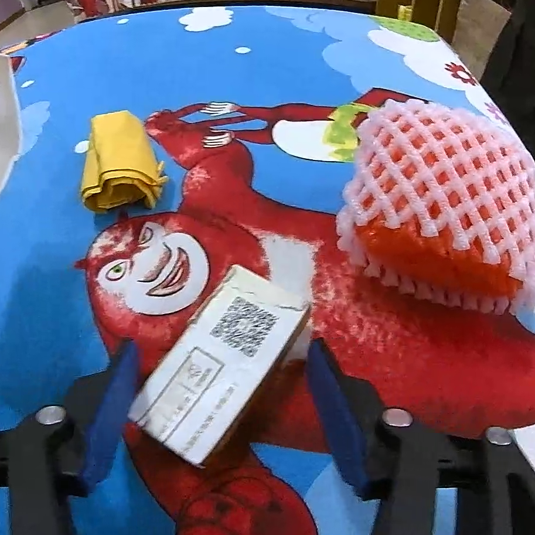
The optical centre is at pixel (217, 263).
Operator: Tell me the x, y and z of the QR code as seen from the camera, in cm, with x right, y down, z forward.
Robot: (0.8, 2.3, 11.8)
